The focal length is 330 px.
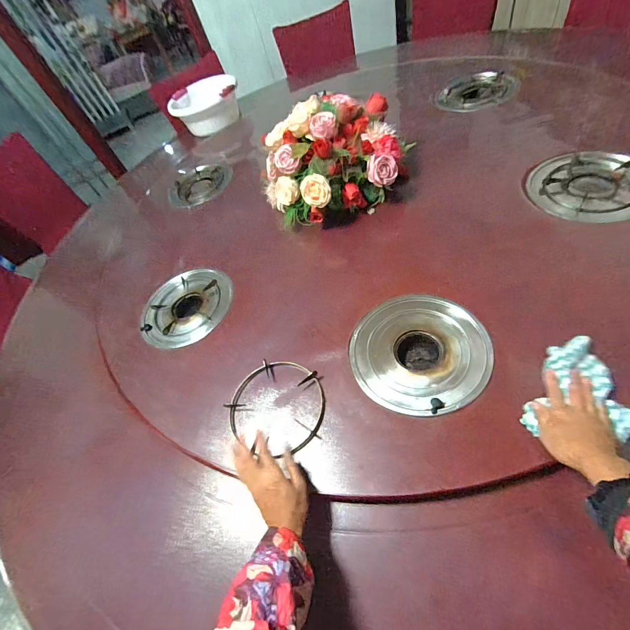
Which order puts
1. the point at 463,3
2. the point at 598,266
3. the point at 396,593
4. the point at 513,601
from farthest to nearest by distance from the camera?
the point at 463,3, the point at 598,266, the point at 396,593, the point at 513,601

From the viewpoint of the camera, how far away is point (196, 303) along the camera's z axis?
89.5 cm

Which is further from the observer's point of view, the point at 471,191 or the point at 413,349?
the point at 471,191

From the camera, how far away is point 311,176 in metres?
0.80

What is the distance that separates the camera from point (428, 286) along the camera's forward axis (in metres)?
0.76

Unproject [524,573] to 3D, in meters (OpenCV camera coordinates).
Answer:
(0.289, 0.358, 0.457)

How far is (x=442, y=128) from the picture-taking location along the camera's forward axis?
1810 millimetres

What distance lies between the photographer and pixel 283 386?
67.2 centimetres

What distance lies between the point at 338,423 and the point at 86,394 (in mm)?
789

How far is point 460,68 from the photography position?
5.716 feet

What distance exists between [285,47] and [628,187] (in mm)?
1699

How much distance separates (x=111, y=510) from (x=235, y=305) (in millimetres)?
527

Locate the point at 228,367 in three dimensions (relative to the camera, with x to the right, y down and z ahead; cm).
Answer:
(-19.6, 11.9, 75.0)

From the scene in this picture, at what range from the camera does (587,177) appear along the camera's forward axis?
0.78m

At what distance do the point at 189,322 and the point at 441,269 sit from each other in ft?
2.09

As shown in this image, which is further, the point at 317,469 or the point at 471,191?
the point at 471,191

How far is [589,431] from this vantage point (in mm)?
453

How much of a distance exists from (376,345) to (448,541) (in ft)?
1.12

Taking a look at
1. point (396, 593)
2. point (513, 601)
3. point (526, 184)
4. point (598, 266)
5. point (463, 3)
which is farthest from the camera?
point (463, 3)

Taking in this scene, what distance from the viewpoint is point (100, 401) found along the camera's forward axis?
937 millimetres

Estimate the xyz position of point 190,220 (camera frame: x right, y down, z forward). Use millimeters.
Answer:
(-421, -320, 1123)

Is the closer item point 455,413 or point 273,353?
point 455,413

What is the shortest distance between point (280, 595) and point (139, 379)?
0.57m
